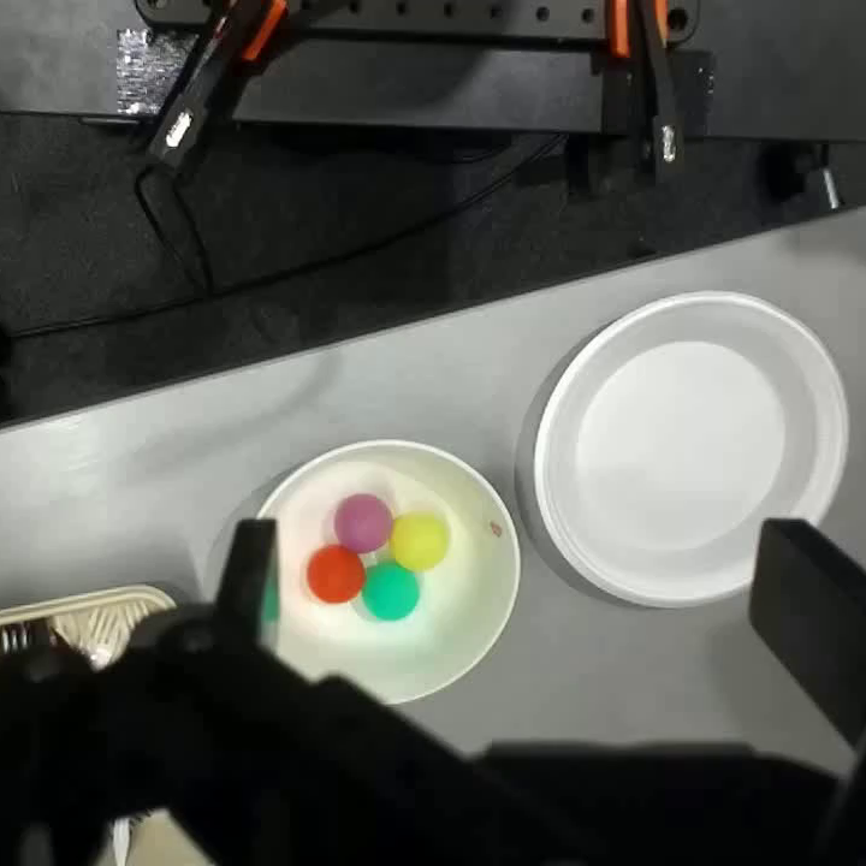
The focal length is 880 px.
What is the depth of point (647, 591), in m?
0.626
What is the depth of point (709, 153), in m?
1.377
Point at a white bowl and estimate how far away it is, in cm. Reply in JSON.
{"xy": [404, 657], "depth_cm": 61.2}
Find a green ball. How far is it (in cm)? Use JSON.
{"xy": [389, 593], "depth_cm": 60.4}
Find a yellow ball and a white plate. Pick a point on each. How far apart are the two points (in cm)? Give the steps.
Yellow ball: pixel (420, 539), depth ≈ 57.9 cm
White plate: pixel (693, 419), depth ≈ 62.5 cm
Gap in the image plane ≈ 21.3 cm
Depth gap = 62.5 - 57.9 = 4.6 cm
Total distance = √(gap in the image plane² + depth gap²) = √(21.3² + 4.6²) = 21.8 cm
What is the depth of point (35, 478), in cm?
59.6
